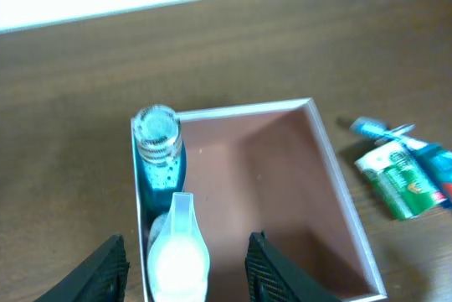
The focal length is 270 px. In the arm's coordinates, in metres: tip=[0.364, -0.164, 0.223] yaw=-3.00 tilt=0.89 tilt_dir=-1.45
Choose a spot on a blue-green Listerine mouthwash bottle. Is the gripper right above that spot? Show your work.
Blue-green Listerine mouthwash bottle: pixel (161, 154)
Where the gripper would land: (183, 259)
Error right in the picture ≈ -0.016 m
Error up in the picture ≈ 0.069 m
Picture right, in the arm's axes = (cos(yaw), sin(yaw)) = (cos(-3.00), sin(-3.00)) = (-0.990, -0.141)
Picture up, in the arm's axes = (-sin(yaw), cos(yaw)) = (0.141, -0.990)
Move = error right × picture right + error up × picture up = -0.016 × (-0.990, -0.141) + 0.069 × (0.141, -0.990) = (0.026, -0.066) m
New position = tip + move = (0.364, -0.164) + (0.026, -0.066) = (0.390, -0.230) m
Distance to move = √(0.026² + (-0.066)²) = 0.071 m
Lined up (within 0.02 m)? 0.071 ≥ 0.02, so no
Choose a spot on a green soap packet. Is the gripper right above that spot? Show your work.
Green soap packet: pixel (410, 194)
Where the gripper would land: (183, 259)
Error right in the picture ≈ 0.268 m
Error up in the picture ≈ 0.080 m
Picture right, in the arm's axes = (cos(yaw), sin(yaw)) = (cos(-3.00), sin(-3.00)) = (-0.990, -0.141)
Picture up, in the arm's axes = (-sin(yaw), cos(yaw)) = (0.141, -0.990)
Move = error right × picture right + error up × picture up = 0.268 × (-0.990, -0.141) + 0.080 × (0.141, -0.990) = (-0.254, -0.117) m
New position = tip + move = (0.364, -0.164) + (-0.254, -0.117) = (0.110, -0.281) m
Distance to move = √((-0.254)² + (-0.117)²) = 0.280 m
Lined up (within 0.02 m)? 0.280 ≥ 0.02, so no
